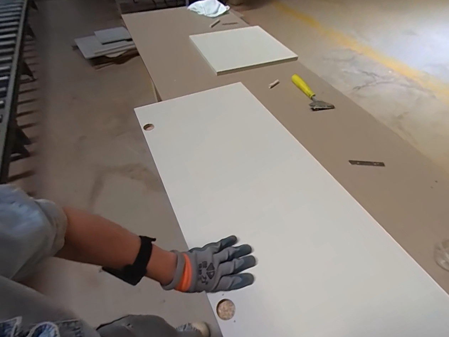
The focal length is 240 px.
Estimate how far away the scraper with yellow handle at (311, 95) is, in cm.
91.5
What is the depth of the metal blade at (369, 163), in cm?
71.3
